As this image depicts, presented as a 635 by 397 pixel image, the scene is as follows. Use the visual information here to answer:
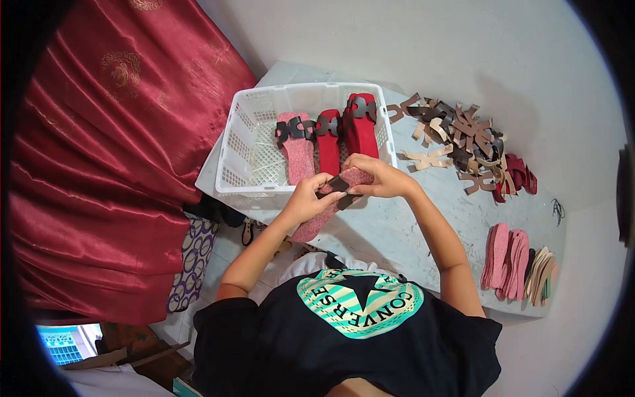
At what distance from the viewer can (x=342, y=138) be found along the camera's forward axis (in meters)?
0.649

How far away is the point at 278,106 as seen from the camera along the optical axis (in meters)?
0.639

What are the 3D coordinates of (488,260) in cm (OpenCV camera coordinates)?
(62.0, 23.8, 54.5)

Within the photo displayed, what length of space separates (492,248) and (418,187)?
21.36 inches

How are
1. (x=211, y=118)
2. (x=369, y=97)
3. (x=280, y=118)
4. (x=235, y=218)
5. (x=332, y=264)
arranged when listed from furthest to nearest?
(x=235, y=218) > (x=211, y=118) > (x=280, y=118) > (x=369, y=97) > (x=332, y=264)

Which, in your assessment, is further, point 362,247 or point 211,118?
point 211,118

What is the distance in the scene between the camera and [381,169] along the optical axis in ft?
1.051

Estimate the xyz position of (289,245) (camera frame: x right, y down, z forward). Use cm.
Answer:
(-21.6, 32.5, 131.4)

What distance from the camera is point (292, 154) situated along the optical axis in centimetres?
62.1

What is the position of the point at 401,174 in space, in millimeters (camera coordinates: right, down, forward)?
(132, -36, 322)

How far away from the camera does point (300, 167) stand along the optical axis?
24.48 inches

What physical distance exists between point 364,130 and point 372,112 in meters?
0.075

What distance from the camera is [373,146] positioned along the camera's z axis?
531 mm

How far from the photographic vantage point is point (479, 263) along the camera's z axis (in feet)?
1.831

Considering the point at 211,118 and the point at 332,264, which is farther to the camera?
the point at 211,118

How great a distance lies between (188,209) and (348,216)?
1.020 meters

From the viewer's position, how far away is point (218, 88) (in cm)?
70.5

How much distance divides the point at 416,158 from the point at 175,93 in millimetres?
920

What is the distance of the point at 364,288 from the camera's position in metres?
0.276

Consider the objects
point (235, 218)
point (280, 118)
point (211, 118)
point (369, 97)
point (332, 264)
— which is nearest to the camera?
point (332, 264)

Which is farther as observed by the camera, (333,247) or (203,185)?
(203,185)

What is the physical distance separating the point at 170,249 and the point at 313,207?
763 millimetres

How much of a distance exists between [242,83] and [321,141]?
1.788ft
